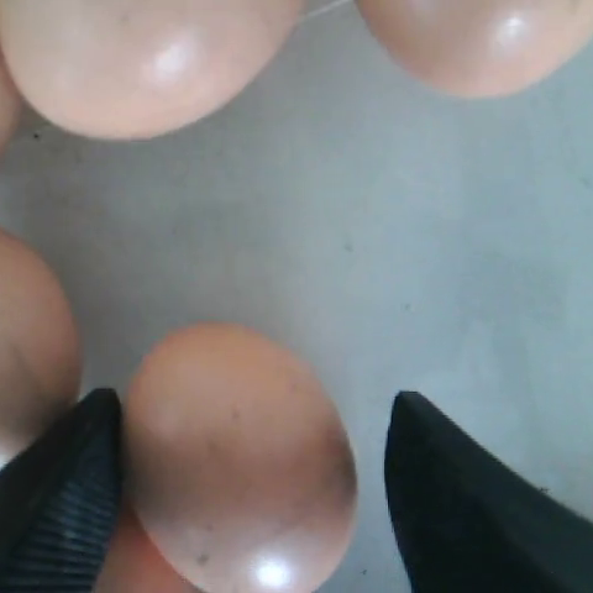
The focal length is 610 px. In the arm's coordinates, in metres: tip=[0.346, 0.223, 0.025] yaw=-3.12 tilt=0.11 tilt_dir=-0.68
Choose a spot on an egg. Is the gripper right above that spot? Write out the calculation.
Egg: at (234, 458)
Spot straight below the gripper: (259, 432)
Gap right in the picture: about -0.003 m
Gap up in the picture: about 0.008 m (as if seen from straight overhead; perspective puts the point's pixel below the landing spot)
Picture right, in the arm's axes = (cos(yaw), sin(yaw)) = (cos(-3.12), sin(-3.12)) = (-1.000, -0.022)
Picture up, in the arm's axes = (-sin(yaw), cos(yaw)) = (0.022, -1.000)
Move = gap right * picture right + gap up * picture up = -0.003 * (-1.000, -0.022) + 0.008 * (0.022, -1.000) = (0.003, -0.008) m
New position = tip + move = (0.346, 0.223) + (0.003, -0.008) = (0.349, 0.215) m
Length of the move = sqrt(0.003^2 + (-0.008)^2) = 0.009 m
Lined up (within 0.02 m)? 0.009 < 0.02, so yes
